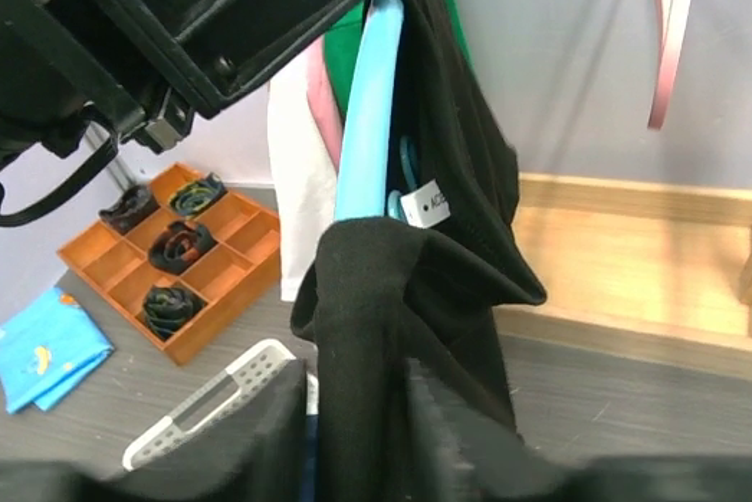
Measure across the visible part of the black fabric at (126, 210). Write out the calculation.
Real size ~ 8.4 cm
Endpoints: (109, 225), (150, 192)
Apparent size = sqrt((150 - 109)**2 + (225 - 192)**2) = 53 px
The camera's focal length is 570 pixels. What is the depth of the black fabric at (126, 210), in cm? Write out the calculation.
Depth = focal length * real size / apparent size = 570 * 8.4 / 53 = 90.3 cm
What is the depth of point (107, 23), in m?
0.154
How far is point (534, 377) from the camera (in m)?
0.642
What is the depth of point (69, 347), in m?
0.823
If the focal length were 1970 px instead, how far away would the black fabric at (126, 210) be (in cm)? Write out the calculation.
Depth = focal length * real size / apparent size = 1970 * 8.4 / 53 = 312.2 cm
